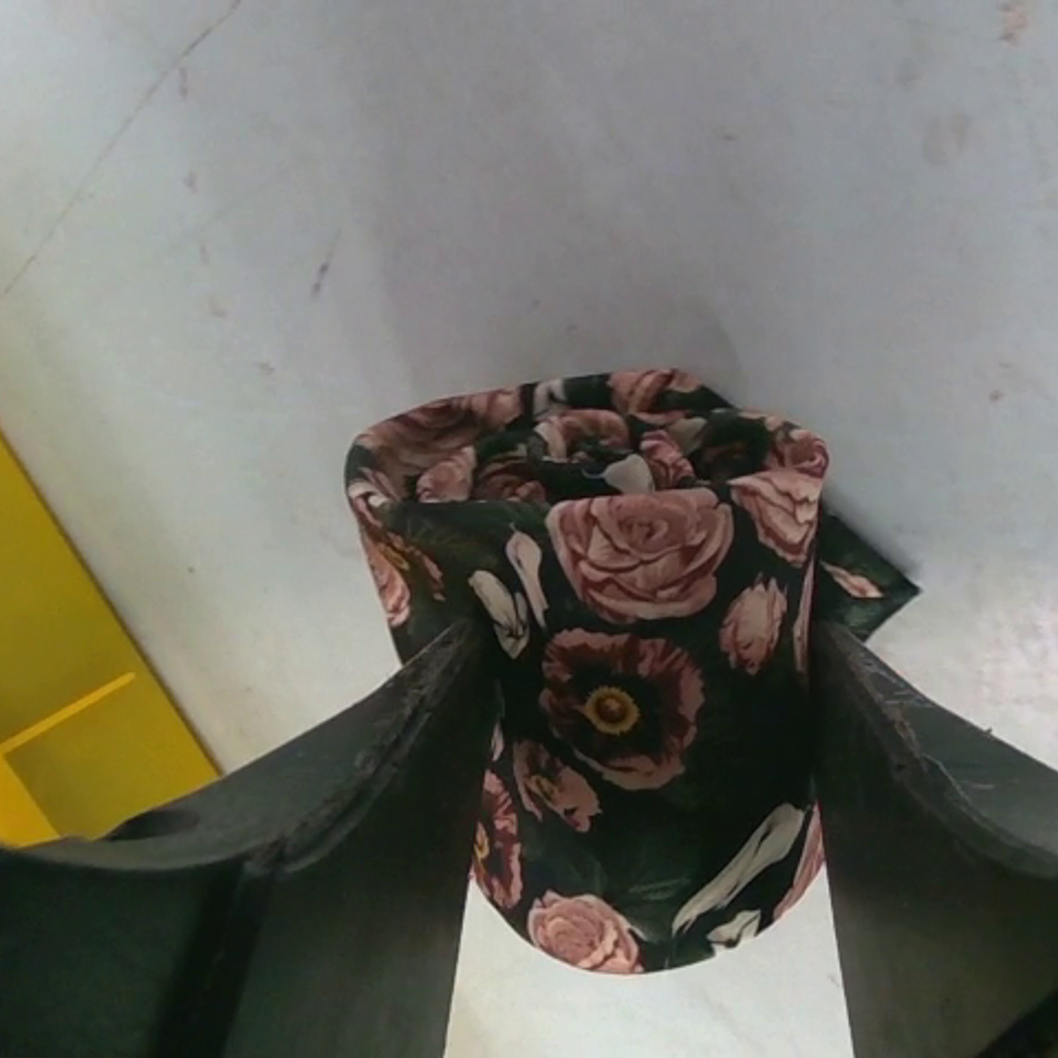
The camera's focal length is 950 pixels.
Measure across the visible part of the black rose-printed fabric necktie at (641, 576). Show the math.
True size ≈ 9.8 cm
Edges: (573, 377), (762, 928)
Apparent size = √((762 − 573)² + (928 − 377)²) = 583 px
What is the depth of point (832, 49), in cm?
13.9
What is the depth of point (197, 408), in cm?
23.0
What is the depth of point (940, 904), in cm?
8.0
